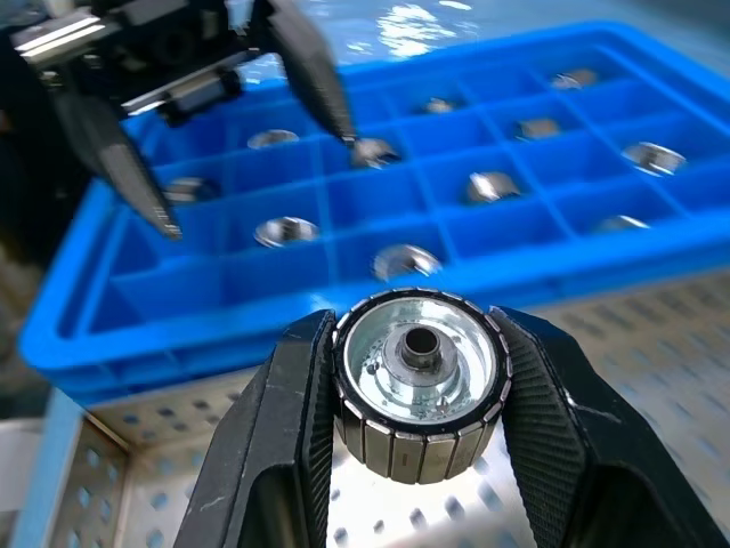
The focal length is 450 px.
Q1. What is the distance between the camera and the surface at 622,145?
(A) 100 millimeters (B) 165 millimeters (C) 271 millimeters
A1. (C)

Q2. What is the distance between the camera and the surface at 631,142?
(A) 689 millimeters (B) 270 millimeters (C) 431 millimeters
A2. (B)

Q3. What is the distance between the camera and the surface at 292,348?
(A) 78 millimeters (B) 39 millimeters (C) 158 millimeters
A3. (A)

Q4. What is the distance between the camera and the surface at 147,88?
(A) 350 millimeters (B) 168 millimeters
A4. (B)

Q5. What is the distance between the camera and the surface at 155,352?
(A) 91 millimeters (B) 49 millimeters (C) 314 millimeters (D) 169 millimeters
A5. (D)

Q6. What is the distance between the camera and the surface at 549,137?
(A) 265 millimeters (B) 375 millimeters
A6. (A)

